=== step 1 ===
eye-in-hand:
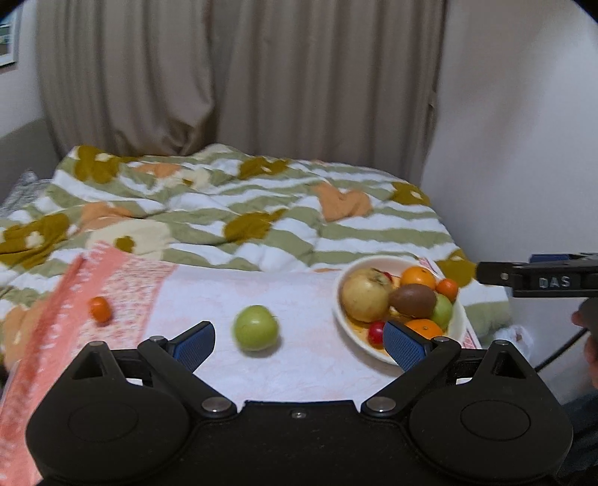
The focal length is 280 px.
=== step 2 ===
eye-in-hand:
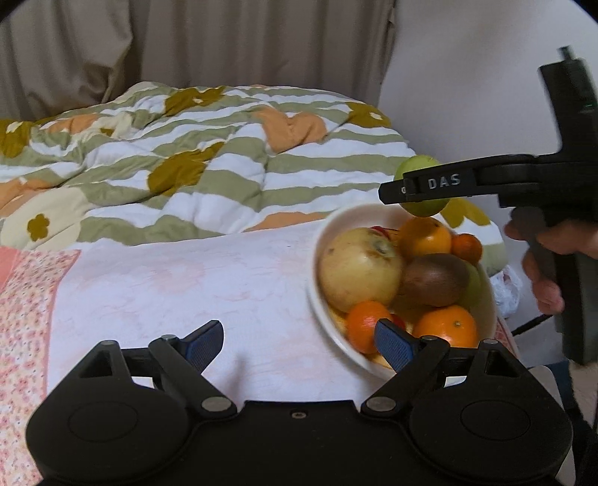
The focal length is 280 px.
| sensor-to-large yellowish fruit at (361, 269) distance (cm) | 20.1 |
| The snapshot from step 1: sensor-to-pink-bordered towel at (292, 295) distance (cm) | 40.2 |
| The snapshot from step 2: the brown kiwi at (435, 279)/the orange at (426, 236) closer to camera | brown kiwi |
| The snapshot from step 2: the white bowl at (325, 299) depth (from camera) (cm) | 22.9 |
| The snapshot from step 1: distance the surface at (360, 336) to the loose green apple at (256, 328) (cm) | 13.7 |
